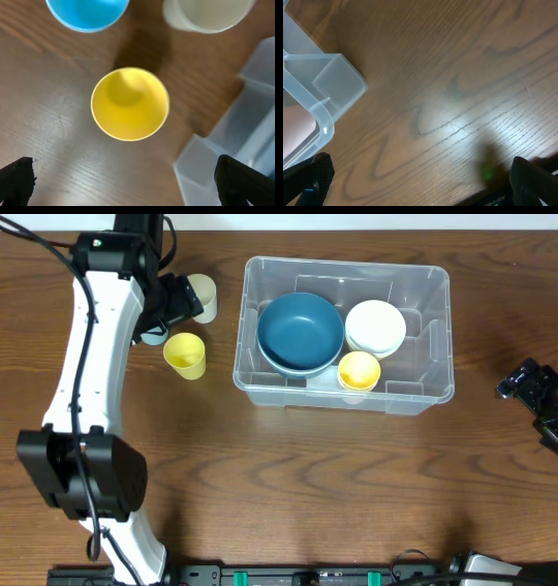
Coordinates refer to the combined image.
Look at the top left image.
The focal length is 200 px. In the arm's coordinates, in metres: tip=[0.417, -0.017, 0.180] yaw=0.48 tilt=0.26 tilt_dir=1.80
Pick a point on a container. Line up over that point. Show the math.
Container: pixel (266, 114)
Where the gripper would land: (111, 93)
Error right in the picture ≈ 0.163 m
Error up in the picture ≈ -0.007 m
Picture right, in the arm's axes = (cos(yaw), sin(yaw)) = (cos(0.48), sin(0.48)) = (0.887, 0.462)
Picture up, in the arm's axes = (-sin(yaw), cos(yaw)) = (-0.462, 0.887)
Move = error right × picture right + error up × picture up = 0.163 × (0.887, 0.462) + (-0.007) × (-0.462, 0.887) = (0.148, 0.069) m
Target = tip + move = (0.417, -0.017) + (0.148, 0.069) = (0.565, 0.052) m
Length of the move = √(0.148² + 0.069²) = 0.163 m
Lined up before the move (within 0.02 m)? 0.163 ≥ 0.02, so no
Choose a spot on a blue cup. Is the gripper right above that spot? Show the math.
Blue cup: pixel (87, 4)
Where the gripper would land: (111, 93)
Error right in the picture ≈ -0.031 m
Error up in the picture ≈ 0.114 m
Picture right, in the arm's axes = (cos(yaw), sin(yaw)) = (cos(0.48), sin(0.48)) = (0.887, 0.462)
Picture up, in the arm's axes = (-sin(yaw), cos(yaw)) = (-0.462, 0.887)
Move = error right × picture right + error up × picture up = -0.031 × (0.887, 0.462) + 0.114 × (-0.462, 0.887) = (-0.080, 0.087) m
Target = tip + move = (0.417, -0.017) + (-0.080, 0.087) = (0.337, 0.070) m
Length of the move = √((-0.080)² + 0.087²) = 0.118 m
Lined up (within 0.02 m)? 0.118 ≥ 0.02, so no
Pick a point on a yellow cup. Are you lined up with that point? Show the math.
Yellow cup: pixel (130, 103)
Where the gripper would land: (111, 93)
Error right in the picture ≈ 0.028 m
Error up in the picture ≈ -0.015 m
Picture right, in the arm's axes = (cos(yaw), sin(yaw)) = (cos(0.48), sin(0.48)) = (0.887, 0.462)
Picture up, in the arm's axes = (-sin(yaw), cos(yaw)) = (-0.462, 0.887)
Move = error right × picture right + error up × picture up = 0.028 × (0.887, 0.462) + (-0.015) × (-0.462, 0.887) = (0.032, 0.000) m
Target = tip + move = (0.417, -0.017) + (0.032, 0.000) = (0.449, -0.017) m
Length of the move = √(0.032² + 0.000²) = 0.032 m
Lined up (within 0.02 m)? 0.032 ≥ 0.02, so no
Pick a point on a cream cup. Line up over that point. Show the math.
Cream cup: pixel (210, 8)
Where the gripper would land: (111, 93)
Error right in the picture ≈ 0.114 m
Error up in the picture ≈ 0.107 m
Picture right, in the arm's axes = (cos(yaw), sin(yaw)) = (cos(0.48), sin(0.48)) = (0.887, 0.462)
Picture up, in the arm's axes = (-sin(yaw), cos(yaw)) = (-0.462, 0.887)
Move = error right × picture right + error up × picture up = 0.114 × (0.887, 0.462) + 0.107 × (-0.462, 0.887) = (0.052, 0.148) m
Target = tip + move = (0.417, -0.017) + (0.052, 0.148) = (0.469, 0.131) m
Length of the move = √(0.052² + 0.148²) = 0.157 m
Lined up before the move (within 0.02 m)? 0.157 ≥ 0.02, so no
